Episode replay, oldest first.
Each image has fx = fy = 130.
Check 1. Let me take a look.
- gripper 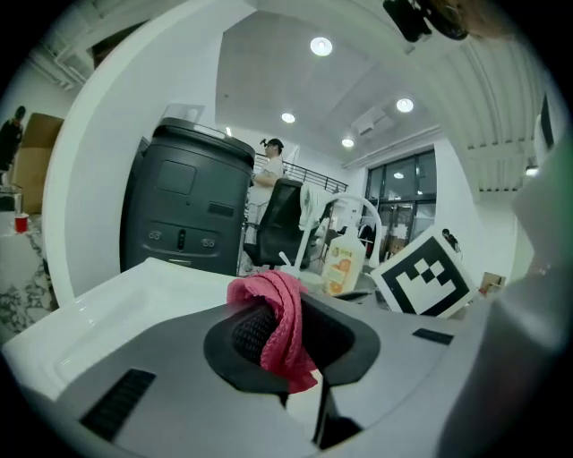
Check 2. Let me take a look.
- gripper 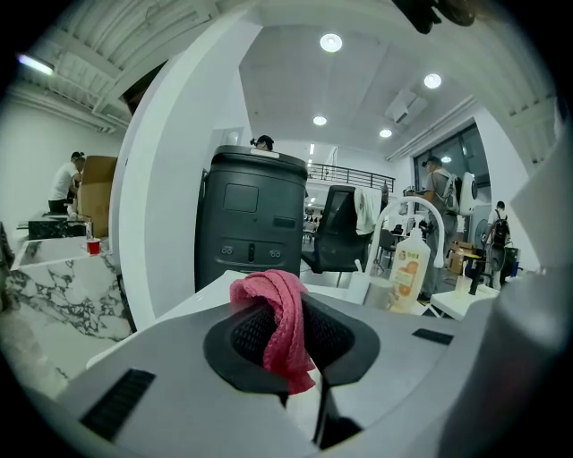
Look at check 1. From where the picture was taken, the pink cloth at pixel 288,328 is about 8 cm away.
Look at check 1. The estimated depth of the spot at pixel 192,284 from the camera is 33 cm.
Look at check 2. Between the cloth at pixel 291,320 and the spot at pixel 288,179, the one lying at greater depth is the spot at pixel 288,179.
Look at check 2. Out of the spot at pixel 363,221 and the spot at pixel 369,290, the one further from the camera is the spot at pixel 363,221.
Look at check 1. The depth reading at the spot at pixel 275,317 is 9 cm.
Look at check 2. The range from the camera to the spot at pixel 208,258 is 60 cm.
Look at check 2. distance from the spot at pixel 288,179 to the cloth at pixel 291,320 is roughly 67 cm
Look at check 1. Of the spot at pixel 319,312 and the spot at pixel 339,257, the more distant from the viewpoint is the spot at pixel 339,257.
